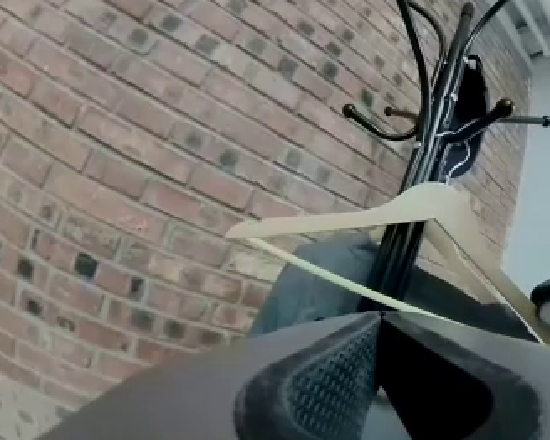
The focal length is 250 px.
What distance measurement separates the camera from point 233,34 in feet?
1.566

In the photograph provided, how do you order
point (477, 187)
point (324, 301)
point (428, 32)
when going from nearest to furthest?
point (324, 301)
point (428, 32)
point (477, 187)

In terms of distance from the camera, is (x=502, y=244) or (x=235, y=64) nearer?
(x=235, y=64)

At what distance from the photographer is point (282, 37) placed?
1.644 ft

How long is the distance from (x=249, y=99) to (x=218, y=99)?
0.196ft

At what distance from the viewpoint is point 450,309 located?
0.273 m

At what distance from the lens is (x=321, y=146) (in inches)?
21.77

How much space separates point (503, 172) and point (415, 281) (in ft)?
3.073

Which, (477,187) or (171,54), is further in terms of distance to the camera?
(477,187)

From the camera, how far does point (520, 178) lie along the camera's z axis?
2.676 ft

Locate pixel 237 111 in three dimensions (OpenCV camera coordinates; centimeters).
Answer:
(-8.4, -21.2, 50.3)

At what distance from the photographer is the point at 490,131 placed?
713 millimetres

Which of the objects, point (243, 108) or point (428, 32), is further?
point (428, 32)

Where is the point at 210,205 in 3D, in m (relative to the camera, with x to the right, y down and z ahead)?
(-0.124, -0.026, 0.513)

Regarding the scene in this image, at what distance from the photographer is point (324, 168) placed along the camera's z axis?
0.562m

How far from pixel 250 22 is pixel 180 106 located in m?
0.236

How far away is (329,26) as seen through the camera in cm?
52.0

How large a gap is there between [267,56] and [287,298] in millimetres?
493

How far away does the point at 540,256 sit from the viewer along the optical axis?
67.0 centimetres

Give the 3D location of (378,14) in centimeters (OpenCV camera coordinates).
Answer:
(24.4, -58.9, 54.3)

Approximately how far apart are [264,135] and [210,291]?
1.075ft

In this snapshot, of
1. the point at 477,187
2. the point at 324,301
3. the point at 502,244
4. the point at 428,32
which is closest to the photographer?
the point at 324,301

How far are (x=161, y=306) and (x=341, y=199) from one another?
1.432 ft
